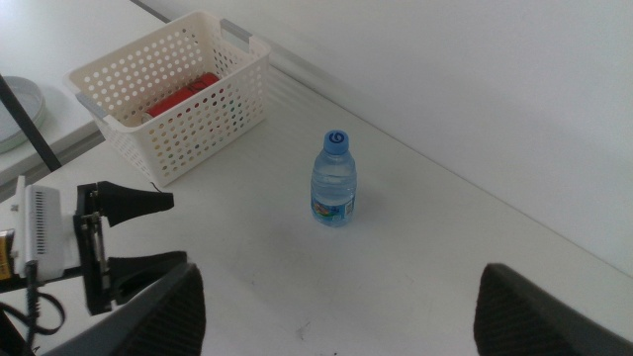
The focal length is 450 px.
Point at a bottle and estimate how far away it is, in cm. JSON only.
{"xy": [332, 192], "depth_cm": 59.9}
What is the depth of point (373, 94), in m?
0.762
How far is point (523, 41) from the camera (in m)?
0.534
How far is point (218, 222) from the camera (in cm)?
66.6
